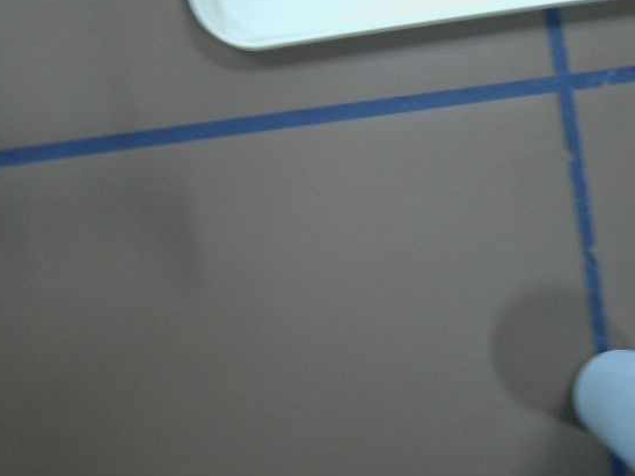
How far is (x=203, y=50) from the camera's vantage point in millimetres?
319

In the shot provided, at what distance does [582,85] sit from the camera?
1.100 feet

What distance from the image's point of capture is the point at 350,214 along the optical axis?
325 mm

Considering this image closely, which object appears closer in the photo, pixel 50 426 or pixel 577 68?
pixel 50 426

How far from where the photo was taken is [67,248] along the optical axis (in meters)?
0.313

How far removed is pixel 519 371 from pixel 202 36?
278 mm

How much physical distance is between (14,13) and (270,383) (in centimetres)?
26.4

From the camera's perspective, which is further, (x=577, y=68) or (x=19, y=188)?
(x=577, y=68)

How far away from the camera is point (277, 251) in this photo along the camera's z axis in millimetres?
322

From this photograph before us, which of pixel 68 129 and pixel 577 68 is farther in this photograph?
pixel 577 68

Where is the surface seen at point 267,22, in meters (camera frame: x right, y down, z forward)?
(-0.030, -0.127, 0.320)

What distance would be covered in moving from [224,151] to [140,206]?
0.194ft

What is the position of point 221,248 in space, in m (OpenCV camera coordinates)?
(-0.057, 0.006, 0.319)

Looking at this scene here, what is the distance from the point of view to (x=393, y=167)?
0.327 m

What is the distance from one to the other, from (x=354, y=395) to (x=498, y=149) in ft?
0.567

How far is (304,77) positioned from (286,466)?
23.4 centimetres

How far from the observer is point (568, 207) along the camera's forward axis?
335 millimetres

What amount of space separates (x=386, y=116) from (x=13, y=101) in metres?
0.219

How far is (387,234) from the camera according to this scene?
327 mm

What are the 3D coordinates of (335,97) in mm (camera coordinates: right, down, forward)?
(11, -83, 324)

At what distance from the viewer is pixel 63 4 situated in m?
0.313
